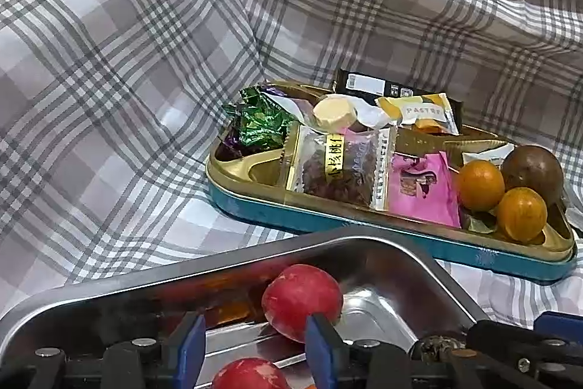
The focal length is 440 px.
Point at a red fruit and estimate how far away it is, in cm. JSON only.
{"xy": [301, 299], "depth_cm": 21.8}
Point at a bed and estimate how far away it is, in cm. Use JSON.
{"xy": [16, 83], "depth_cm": 23.3}
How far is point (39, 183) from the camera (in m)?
0.257
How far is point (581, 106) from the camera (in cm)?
39.8
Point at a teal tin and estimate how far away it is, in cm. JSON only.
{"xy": [470, 251], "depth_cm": 28.2}
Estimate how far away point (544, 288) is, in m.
0.280
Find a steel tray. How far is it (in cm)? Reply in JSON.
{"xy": [112, 296], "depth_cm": 21.3}
